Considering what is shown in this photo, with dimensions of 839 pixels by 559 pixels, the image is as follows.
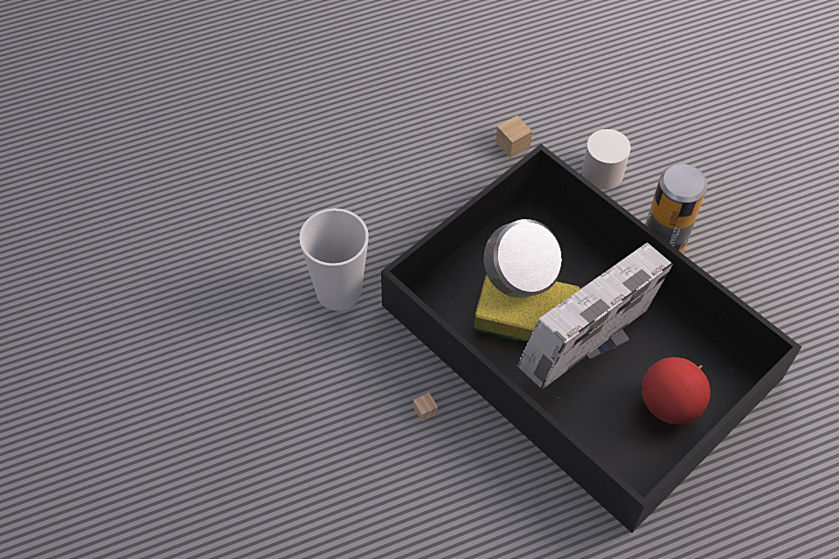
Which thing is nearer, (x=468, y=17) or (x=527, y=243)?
(x=527, y=243)

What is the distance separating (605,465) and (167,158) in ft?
2.207

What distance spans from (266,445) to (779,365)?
553 mm

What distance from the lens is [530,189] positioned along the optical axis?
1455 millimetres

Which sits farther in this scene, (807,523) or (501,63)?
(501,63)

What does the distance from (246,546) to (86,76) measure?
0.686 meters

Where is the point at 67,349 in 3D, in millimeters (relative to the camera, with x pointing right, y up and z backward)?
(-397, -79, -1333)

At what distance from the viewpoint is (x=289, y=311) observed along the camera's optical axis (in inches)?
53.65

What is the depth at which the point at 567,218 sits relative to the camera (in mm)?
1433

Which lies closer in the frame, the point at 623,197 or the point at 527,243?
the point at 527,243

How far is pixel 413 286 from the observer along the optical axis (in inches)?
54.28

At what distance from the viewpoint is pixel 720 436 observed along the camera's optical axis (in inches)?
49.01

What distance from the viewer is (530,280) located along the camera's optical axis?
1298 millimetres

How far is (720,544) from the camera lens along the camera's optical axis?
1.221m

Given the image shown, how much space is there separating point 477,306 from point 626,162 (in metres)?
0.274

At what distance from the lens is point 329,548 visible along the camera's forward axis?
121.4cm

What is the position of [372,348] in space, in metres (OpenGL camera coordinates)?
(-0.053, -0.078, -1.339)
